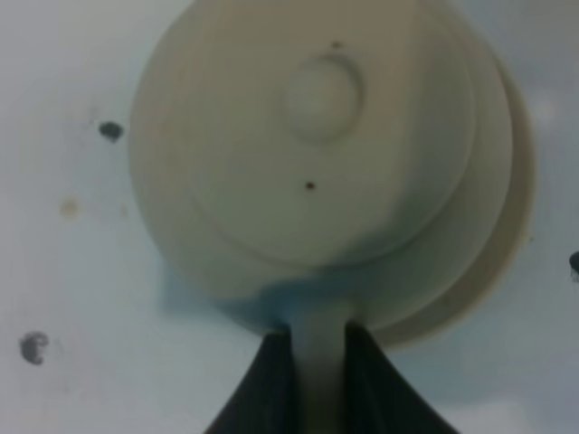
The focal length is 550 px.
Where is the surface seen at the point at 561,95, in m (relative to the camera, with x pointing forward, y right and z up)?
(0.168, 0.081, 0.037)

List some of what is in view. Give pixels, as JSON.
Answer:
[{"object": "knobbed lid", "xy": [321, 95]}]

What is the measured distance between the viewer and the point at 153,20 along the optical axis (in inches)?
6.88

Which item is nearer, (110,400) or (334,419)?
(334,419)

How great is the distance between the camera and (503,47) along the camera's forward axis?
170 millimetres

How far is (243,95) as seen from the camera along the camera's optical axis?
151 millimetres

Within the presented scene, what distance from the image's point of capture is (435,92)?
15.3 centimetres

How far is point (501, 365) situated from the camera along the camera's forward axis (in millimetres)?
164

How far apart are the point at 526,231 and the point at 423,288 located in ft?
0.124

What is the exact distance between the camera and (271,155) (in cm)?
15.0

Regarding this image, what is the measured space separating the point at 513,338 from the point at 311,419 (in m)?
0.086

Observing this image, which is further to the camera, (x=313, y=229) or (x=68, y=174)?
(x=68, y=174)

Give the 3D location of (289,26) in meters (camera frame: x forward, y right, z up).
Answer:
(0.151, -0.001, 0.052)

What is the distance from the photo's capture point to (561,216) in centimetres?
16.6

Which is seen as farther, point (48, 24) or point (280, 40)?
point (48, 24)

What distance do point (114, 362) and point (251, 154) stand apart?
78 mm

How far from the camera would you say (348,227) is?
0.150 metres

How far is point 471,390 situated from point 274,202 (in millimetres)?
81
